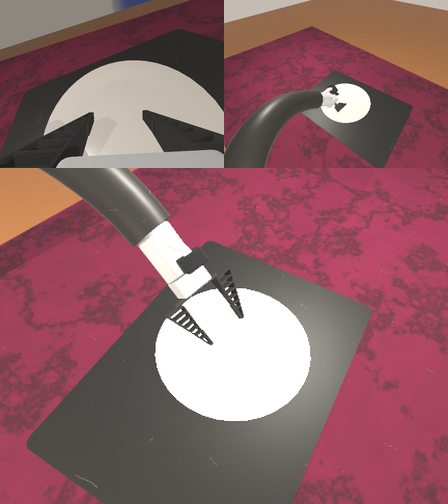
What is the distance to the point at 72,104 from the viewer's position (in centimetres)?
18.9

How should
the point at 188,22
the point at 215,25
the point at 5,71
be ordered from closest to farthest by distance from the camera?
the point at 215,25 → the point at 188,22 → the point at 5,71

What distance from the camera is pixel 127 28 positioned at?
1.381 feet

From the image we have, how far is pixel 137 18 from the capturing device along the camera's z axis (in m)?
0.480

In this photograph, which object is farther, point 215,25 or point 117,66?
point 215,25

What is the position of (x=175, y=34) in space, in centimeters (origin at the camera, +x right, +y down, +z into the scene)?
(20.4, -15.9, 29.8)

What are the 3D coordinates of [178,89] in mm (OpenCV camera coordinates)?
(113, 10, 158)

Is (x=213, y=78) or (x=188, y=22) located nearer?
(x=213, y=78)

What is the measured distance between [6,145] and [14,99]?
0.139 metres

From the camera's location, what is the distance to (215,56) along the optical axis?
0.203m

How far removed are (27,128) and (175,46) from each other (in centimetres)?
40.3

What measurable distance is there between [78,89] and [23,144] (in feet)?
0.445

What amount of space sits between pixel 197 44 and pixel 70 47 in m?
0.455

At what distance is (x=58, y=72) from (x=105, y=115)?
239 mm

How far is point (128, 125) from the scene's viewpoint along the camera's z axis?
145 millimetres

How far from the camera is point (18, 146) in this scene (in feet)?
0.546

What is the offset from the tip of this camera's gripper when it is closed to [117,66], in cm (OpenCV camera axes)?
(0.4, -8.5, 11.0)

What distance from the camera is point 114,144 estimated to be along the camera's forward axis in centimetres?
13.3

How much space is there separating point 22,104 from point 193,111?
0.363 meters

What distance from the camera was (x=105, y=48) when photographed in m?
0.343

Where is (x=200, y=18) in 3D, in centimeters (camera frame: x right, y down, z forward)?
(31.7, -23.2, 33.0)

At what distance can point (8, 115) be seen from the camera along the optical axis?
225 mm

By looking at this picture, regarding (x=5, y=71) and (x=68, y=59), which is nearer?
(x=68, y=59)

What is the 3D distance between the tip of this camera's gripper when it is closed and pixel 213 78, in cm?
19.0

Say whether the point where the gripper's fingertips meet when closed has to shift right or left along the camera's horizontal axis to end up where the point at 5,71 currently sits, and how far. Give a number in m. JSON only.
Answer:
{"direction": "left", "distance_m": 0.472}

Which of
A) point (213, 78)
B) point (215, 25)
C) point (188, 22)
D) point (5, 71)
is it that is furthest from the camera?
point (5, 71)
